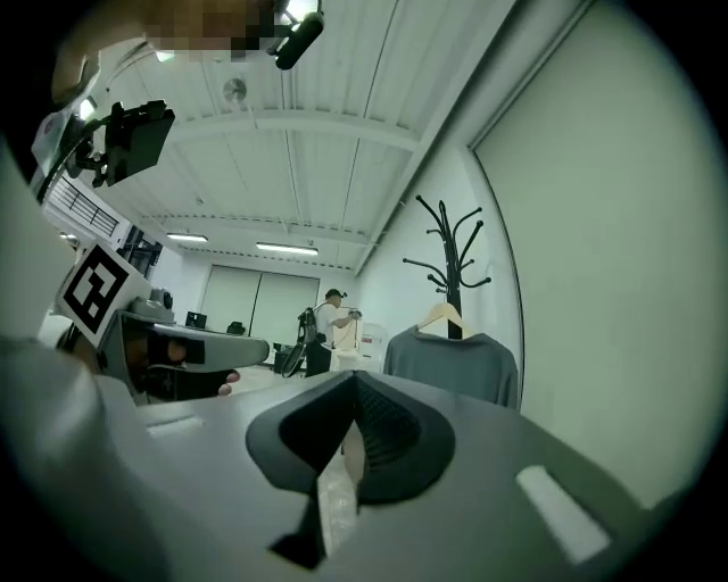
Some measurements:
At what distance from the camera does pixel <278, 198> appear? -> I'd estimate 2.44 m.
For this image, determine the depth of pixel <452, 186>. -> The depth is 1.14 m.
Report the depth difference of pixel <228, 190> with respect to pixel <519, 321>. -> by 1.46 m
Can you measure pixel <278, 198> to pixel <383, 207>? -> Approximately 1.72 m.
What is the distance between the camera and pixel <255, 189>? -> It's about 2.22 m away.
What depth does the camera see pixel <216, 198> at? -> The camera is 2.32 m from pixel <216, 198>.
